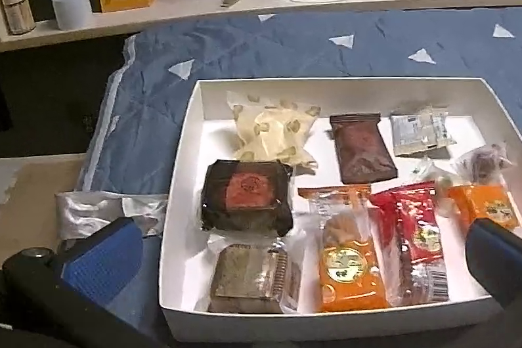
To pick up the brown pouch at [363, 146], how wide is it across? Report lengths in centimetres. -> About 4.9 centimetres.
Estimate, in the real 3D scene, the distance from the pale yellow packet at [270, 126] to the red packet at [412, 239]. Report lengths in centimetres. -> About 17.9 centimetres.
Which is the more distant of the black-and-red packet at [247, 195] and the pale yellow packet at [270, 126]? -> The pale yellow packet.
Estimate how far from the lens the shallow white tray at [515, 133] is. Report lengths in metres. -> About 0.453 metres.
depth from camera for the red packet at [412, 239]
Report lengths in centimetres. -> About 36.8 centimetres.
